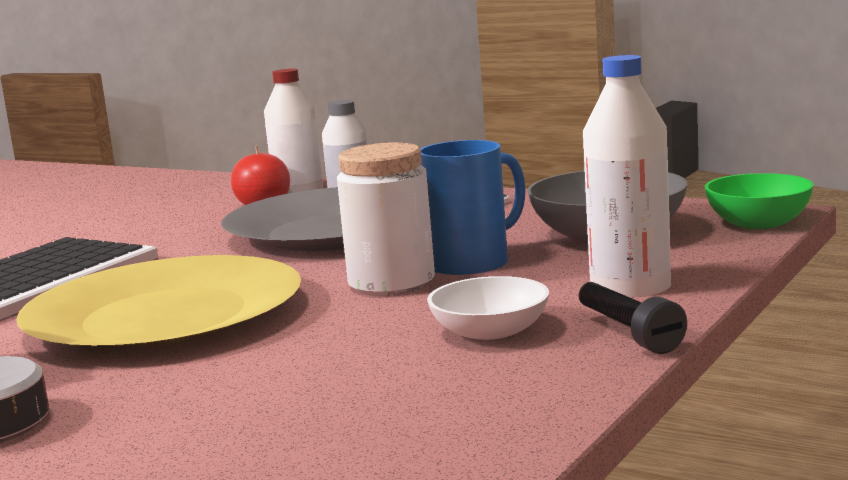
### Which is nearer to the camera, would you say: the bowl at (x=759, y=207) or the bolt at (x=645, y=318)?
The bolt.

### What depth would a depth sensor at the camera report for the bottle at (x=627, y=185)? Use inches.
36.7 inches.

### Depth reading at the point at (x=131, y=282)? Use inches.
42.5 inches.

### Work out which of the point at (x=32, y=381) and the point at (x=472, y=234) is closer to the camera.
The point at (x=32, y=381).

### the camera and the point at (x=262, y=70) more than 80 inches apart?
Yes.

